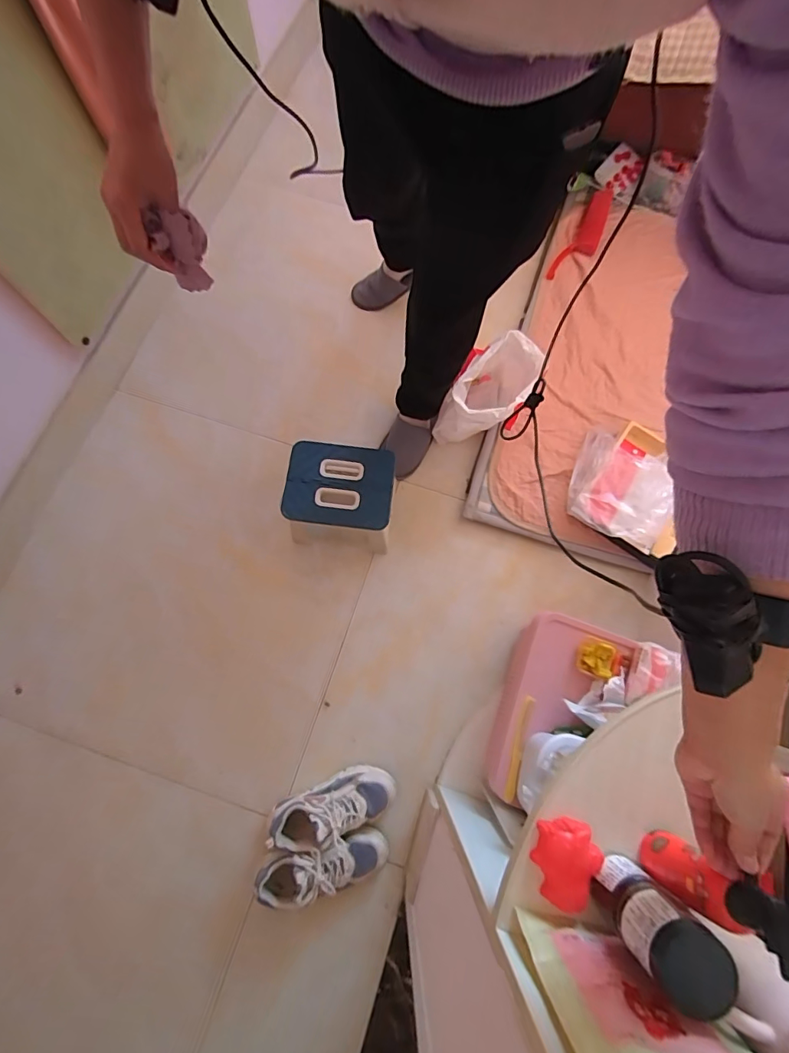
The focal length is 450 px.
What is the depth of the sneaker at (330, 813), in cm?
90.6
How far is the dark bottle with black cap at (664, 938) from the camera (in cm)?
40.0
